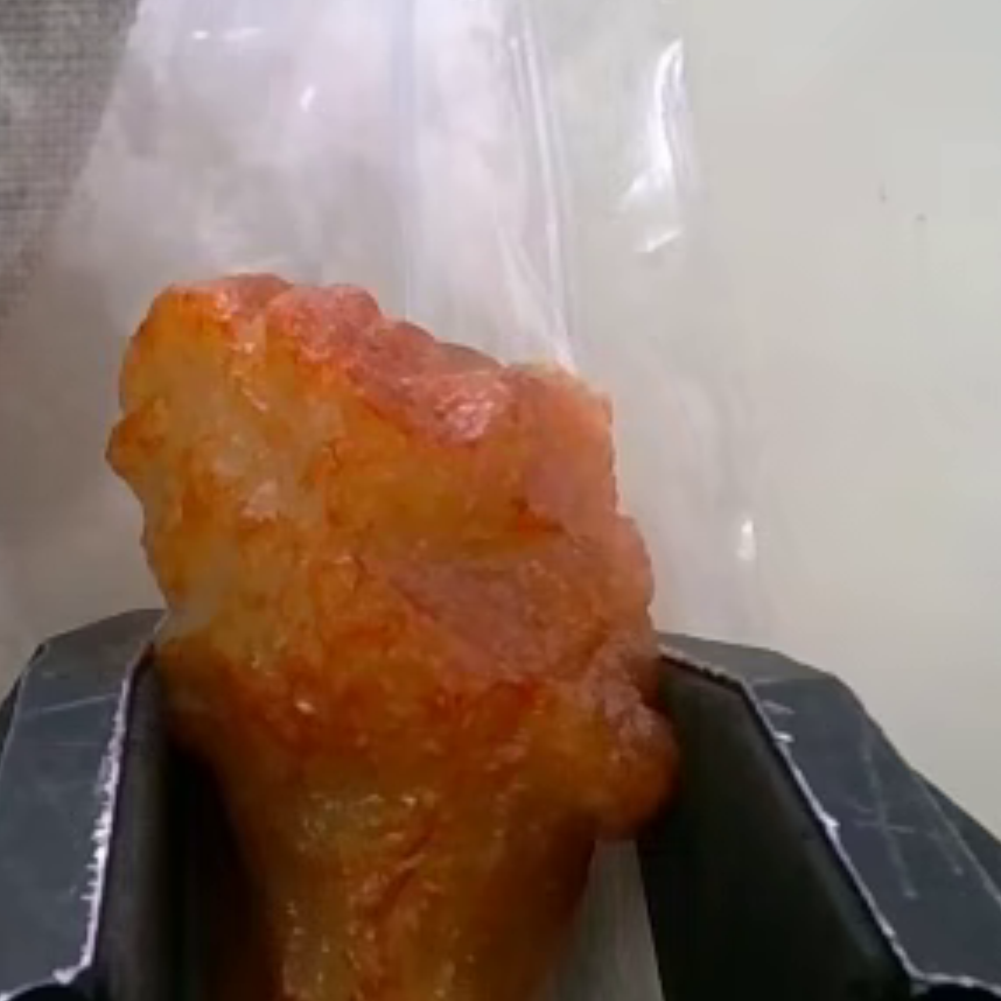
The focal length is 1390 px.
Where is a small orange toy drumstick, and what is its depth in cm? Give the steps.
Pixel: (376, 544)
Edge pixels: (196, 748), (649, 628)
Apparent span = √((649 − 196)² + (748 − 628)²) = 469 px
True span ≈ 2.9 cm
Distance from the camera = focal length × true span ÷ apparent span = 1390 × 2.9 ÷ 469 = 8.6 cm
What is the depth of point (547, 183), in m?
0.124
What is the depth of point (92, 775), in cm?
7.2
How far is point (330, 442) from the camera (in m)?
0.083
